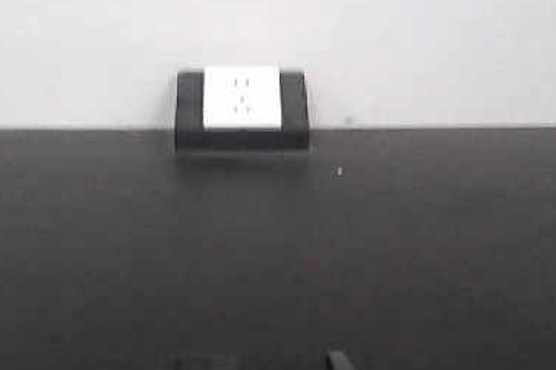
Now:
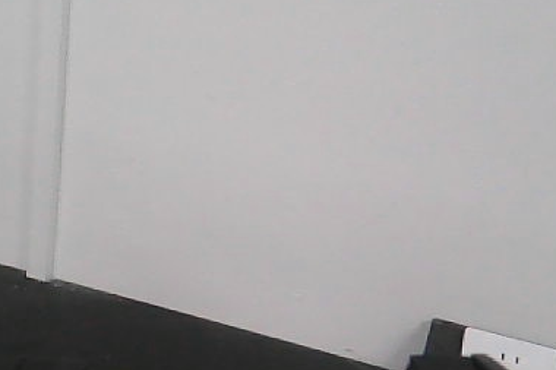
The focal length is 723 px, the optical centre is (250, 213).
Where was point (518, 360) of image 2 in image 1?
[248, 82]
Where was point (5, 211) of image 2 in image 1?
out of view
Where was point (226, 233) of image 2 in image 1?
out of view
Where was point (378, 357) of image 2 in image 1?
[143, 120]
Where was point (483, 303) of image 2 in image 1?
[213, 47]
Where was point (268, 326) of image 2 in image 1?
[41, 120]
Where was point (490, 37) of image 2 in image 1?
out of view
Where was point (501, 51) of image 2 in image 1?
out of view
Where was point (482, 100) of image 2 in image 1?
out of view
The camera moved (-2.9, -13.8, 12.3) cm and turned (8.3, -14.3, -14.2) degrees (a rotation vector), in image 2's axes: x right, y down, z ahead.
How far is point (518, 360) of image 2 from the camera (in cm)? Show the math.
Same point in image 1: (248, 82)
Lens distortion: small
Corrected for the turn = (248, 82) rotated by (-8.3, 14.3, 14.2) degrees = (450, 211)
Parallax in y = 211 - 360 = -149 px
Pixels from centre = 211 - 213 = -2 px
Depth = (focal length * move down - pixels from centre * move ahead) / parallax = (723 * (-13.8) - (-2) * 12.3) / (-149) = (-9977.4 - (-24.6)) / (-149) = -9952.8 / (-149) = 66.8 cm
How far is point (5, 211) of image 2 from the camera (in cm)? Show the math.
Same point in image 1: out of view, so can't triangulate
Depth by eye: about 84.0 cm
